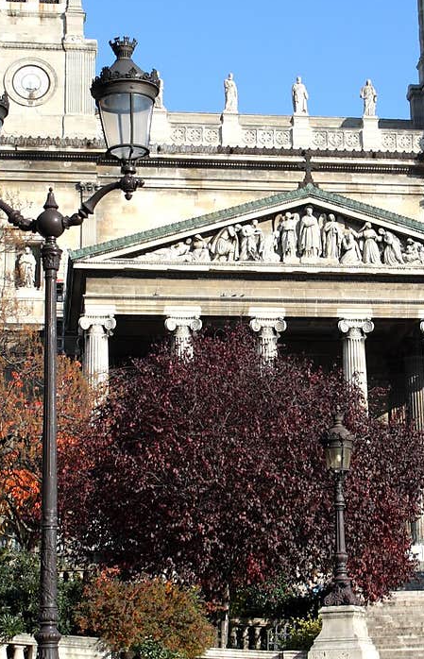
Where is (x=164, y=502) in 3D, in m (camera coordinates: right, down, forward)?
(-0.90, 3.32, 23.94)

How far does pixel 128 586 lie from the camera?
781 inches

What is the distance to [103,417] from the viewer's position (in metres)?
27.1

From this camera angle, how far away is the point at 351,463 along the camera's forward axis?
26.7 meters

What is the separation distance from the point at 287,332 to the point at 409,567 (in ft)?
73.3

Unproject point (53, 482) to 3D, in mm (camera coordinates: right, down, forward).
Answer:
(-1258, 1215, 9881)

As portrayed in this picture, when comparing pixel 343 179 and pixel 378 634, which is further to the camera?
pixel 343 179

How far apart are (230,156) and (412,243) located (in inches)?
658

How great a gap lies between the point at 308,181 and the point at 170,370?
23396 mm

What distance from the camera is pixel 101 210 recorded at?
2410 inches

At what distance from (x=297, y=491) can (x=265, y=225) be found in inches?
977

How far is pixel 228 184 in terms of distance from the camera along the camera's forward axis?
207 ft

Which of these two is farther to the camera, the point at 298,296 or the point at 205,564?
the point at 298,296

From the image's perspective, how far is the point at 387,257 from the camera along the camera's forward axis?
48.1 metres

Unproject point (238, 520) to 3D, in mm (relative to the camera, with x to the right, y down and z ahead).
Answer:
(505, 3627, 23683)

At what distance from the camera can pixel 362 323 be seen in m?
47.5

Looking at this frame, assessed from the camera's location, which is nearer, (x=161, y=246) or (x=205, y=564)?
(x=205, y=564)

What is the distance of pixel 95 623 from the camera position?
19.3 meters

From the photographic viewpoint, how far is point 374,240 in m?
48.4

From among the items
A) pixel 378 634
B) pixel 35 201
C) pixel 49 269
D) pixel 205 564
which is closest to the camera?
pixel 49 269

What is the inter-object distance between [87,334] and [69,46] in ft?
77.2

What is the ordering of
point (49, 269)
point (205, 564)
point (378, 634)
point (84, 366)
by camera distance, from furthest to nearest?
point (84, 366) > point (378, 634) > point (205, 564) > point (49, 269)

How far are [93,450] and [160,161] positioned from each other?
37.6 m
